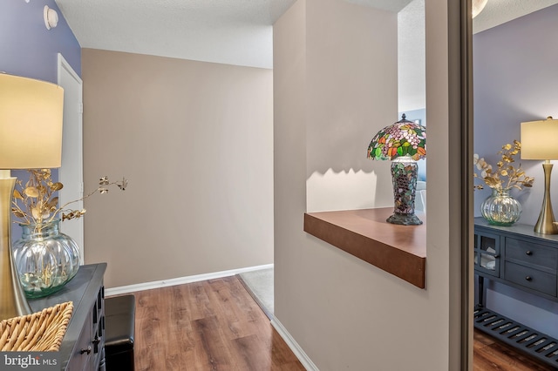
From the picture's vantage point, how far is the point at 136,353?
224cm

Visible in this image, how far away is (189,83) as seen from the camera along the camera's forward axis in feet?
11.2

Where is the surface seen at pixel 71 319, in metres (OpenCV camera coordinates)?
(-0.64, 0.41, 1.01)

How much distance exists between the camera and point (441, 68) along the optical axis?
1.07m

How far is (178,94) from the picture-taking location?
11.1 feet

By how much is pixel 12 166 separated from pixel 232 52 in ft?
8.54

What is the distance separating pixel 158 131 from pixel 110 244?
1.20 m

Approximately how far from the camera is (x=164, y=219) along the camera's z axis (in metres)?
3.41

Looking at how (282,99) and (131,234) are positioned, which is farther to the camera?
(131,234)

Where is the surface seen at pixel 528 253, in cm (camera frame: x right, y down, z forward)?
(71, 20, 94)

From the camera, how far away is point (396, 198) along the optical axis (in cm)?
171

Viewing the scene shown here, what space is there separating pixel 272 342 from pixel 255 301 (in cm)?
69

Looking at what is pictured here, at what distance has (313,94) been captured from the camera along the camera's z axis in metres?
2.03

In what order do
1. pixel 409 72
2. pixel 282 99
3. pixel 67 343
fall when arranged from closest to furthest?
pixel 67 343 < pixel 282 99 < pixel 409 72

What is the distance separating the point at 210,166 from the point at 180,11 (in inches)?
63.1

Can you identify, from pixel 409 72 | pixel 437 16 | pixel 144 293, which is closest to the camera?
pixel 437 16

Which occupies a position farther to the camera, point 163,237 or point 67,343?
point 163,237

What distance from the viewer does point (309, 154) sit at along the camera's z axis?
204 centimetres

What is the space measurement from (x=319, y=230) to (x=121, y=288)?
7.83 feet

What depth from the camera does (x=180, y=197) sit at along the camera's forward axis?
11.4 feet

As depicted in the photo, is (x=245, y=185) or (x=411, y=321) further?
(x=245, y=185)

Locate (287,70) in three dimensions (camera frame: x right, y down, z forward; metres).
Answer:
(0.06, -0.80, 2.29)

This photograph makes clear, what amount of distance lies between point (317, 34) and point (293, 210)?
3.72 ft
